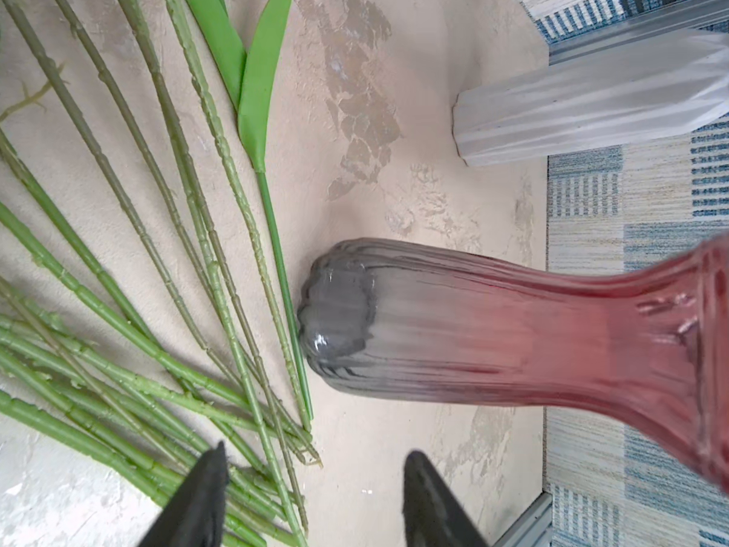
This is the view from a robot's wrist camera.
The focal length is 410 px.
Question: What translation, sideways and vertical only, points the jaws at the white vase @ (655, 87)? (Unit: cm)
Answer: Right 27.2 centimetres, up 4.6 centimetres

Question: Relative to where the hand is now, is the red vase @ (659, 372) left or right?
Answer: Right

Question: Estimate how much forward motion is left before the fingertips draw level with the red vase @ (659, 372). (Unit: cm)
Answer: 5.1 centimetres

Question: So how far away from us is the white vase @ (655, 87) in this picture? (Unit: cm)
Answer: 32.8 centimetres

